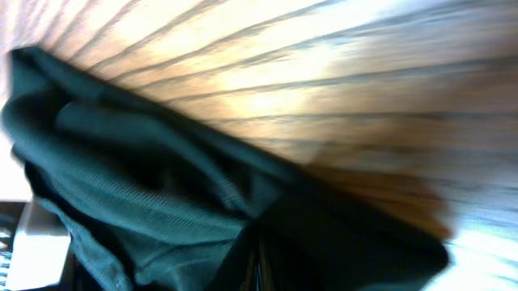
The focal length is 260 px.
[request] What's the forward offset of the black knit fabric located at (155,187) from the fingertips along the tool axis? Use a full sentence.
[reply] The forward distance from the fingertips along the gripper's pointing direction to the black knit fabric located at (155,187) is 1.7 centimeters.
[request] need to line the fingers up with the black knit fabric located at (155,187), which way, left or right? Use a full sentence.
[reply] Relative to my fingers, the black knit fabric located at (155,187) is on my left.
